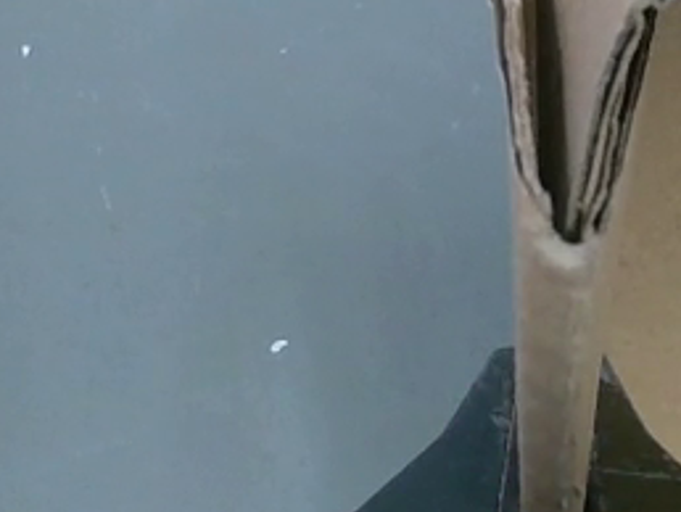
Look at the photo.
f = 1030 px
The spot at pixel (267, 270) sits 258 mm from the camera.
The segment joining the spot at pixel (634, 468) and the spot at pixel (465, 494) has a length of 17 mm.
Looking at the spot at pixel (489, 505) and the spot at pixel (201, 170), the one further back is the spot at pixel (201, 170).
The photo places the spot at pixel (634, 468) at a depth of 95 mm.
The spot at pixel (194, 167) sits 270 mm from the camera.
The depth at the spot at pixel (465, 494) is 92 mm.
